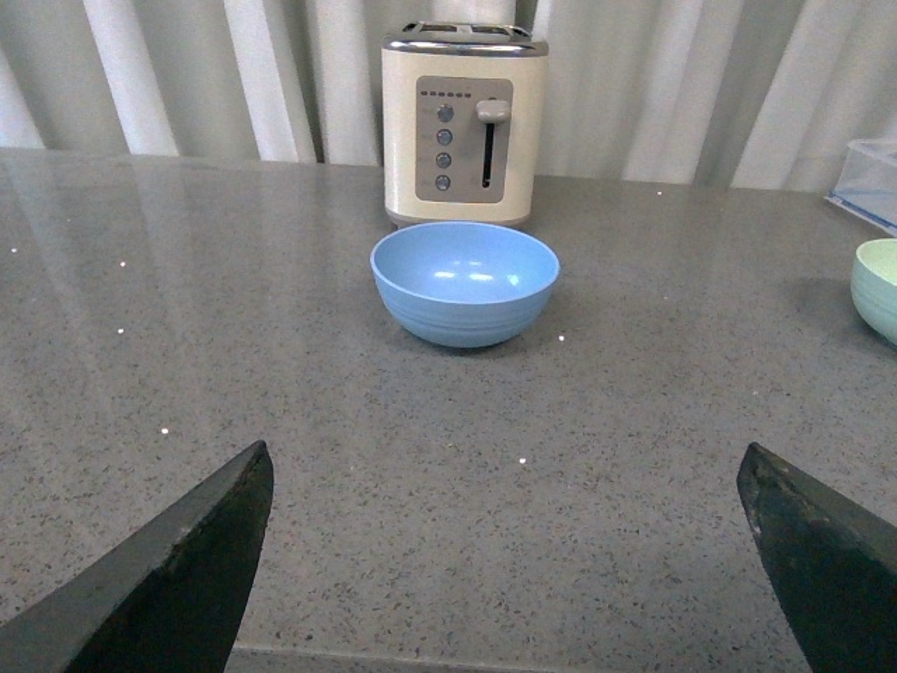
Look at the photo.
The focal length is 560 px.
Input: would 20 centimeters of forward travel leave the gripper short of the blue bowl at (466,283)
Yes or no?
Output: Yes
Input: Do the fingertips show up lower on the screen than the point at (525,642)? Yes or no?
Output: No
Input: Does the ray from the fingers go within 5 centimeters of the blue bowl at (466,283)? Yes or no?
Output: No
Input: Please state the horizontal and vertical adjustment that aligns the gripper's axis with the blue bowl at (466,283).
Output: 0.6 centimeters to the right and 11.4 centimeters down
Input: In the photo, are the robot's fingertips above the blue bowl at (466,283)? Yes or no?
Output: No
